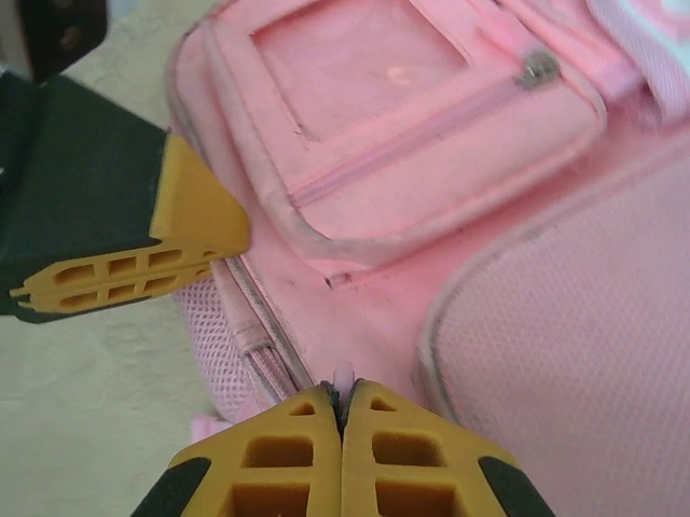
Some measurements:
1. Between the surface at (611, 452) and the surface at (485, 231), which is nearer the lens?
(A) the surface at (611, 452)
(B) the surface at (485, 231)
(A) the surface at (611, 452)
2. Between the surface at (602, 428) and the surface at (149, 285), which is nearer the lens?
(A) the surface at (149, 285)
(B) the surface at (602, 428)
(B) the surface at (602, 428)
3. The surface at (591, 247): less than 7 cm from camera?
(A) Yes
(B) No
(B) No
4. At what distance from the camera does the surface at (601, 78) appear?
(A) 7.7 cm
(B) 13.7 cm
(B) 13.7 cm
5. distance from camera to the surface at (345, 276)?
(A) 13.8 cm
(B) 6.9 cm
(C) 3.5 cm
(A) 13.8 cm
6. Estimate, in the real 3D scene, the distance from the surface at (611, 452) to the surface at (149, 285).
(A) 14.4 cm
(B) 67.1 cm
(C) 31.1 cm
(A) 14.4 cm
